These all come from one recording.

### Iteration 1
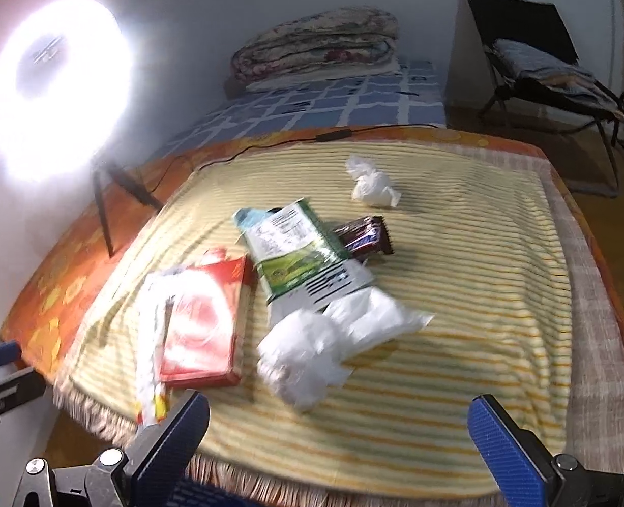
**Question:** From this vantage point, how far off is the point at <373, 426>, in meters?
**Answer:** about 0.194 meters


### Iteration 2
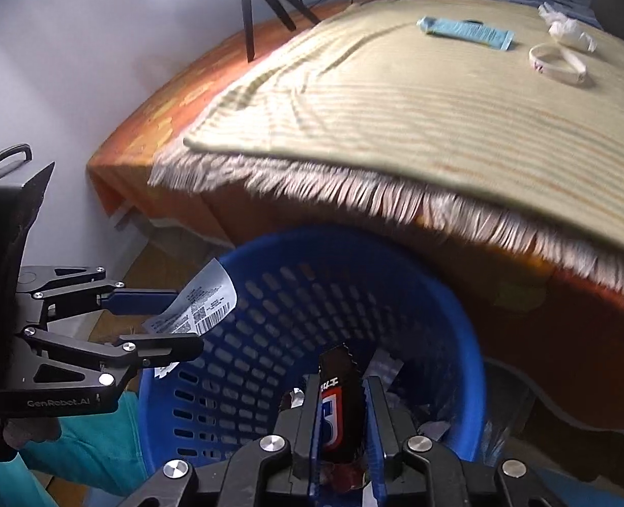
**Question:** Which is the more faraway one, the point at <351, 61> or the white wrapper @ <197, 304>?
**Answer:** the point at <351, 61>

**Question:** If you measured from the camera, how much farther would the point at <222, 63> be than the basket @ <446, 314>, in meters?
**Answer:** about 0.357 meters

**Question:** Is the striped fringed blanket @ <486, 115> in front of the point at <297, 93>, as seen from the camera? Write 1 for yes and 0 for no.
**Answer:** 1

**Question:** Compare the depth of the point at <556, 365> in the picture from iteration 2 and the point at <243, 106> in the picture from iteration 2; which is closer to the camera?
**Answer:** the point at <556, 365> in the picture from iteration 2

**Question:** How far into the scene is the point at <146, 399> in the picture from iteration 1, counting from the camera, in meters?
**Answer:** about 0.233 meters


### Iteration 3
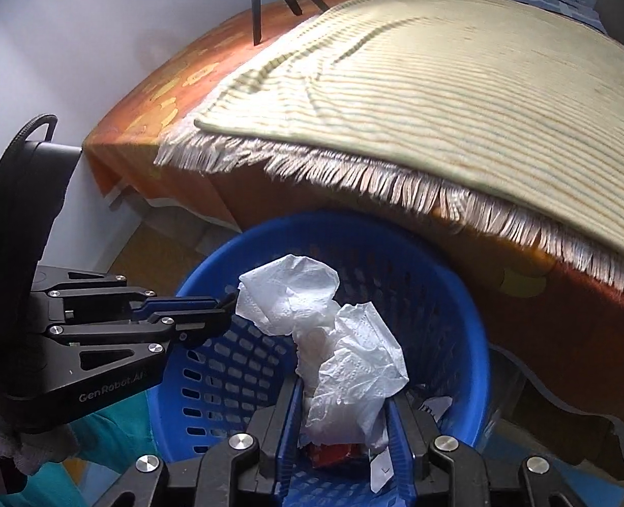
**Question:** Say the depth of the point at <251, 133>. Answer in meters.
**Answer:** about 0.240 meters

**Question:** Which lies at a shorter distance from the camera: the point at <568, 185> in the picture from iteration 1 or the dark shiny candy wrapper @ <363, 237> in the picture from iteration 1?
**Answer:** the dark shiny candy wrapper @ <363, 237> in the picture from iteration 1

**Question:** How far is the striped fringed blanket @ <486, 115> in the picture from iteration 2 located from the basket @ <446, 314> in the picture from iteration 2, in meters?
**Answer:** about 0.133 meters

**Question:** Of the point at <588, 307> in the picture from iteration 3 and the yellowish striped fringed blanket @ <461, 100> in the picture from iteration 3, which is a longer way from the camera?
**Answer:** the yellowish striped fringed blanket @ <461, 100> in the picture from iteration 3

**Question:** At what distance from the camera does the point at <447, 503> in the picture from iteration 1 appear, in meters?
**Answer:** about 0.143 meters

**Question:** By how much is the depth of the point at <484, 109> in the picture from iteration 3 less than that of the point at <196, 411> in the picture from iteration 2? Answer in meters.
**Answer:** 0.066 meters

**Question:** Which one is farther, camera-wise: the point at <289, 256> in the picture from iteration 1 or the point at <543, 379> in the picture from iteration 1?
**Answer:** the point at <289, 256> in the picture from iteration 1

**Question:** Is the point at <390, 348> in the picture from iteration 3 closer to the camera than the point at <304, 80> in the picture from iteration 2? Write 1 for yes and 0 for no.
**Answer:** 1

